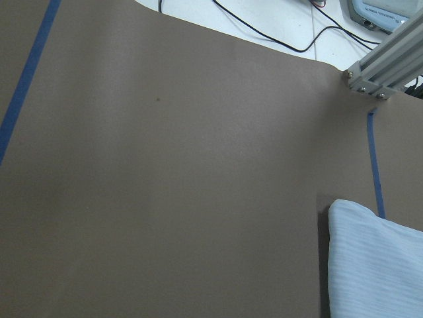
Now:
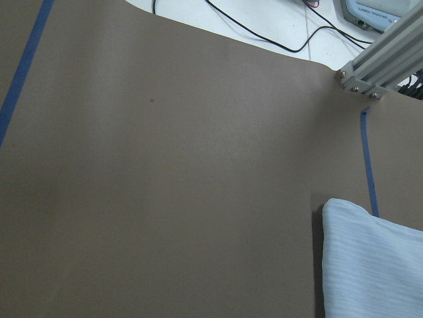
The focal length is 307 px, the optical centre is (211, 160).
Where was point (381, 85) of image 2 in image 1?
[388, 85]
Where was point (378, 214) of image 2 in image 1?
[384, 216]
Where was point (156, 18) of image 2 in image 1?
[163, 17]
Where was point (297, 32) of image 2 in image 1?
[304, 31]
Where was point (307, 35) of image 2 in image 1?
[313, 35]
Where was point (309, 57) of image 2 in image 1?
[315, 57]
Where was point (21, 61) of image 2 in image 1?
[28, 60]
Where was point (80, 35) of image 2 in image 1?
[87, 33]
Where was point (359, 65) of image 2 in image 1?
[366, 66]
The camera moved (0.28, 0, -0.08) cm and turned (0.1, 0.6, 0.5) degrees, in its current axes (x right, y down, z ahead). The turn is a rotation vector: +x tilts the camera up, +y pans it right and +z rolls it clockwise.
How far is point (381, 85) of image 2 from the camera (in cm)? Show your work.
Same point in image 1: (388, 85)
Lens distortion: small
Corrected for the turn = (388, 85) rotated by (-0.1, -0.6, -0.5) degrees = (383, 84)
Parallax in x = 383 − 381 = 2 px, too small to triangulate
Estimated depth ≈ 40.9 cm
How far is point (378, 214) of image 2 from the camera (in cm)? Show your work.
Same point in image 1: (384, 216)
Lens distortion: small
Corrected for the turn = (384, 216) rotated by (-0.1, -0.6, -0.5) degrees = (380, 215)
Parallax in x = 380 − 378 = 2 px, too small to triangulate
Estimated depth ≈ 36.4 cm
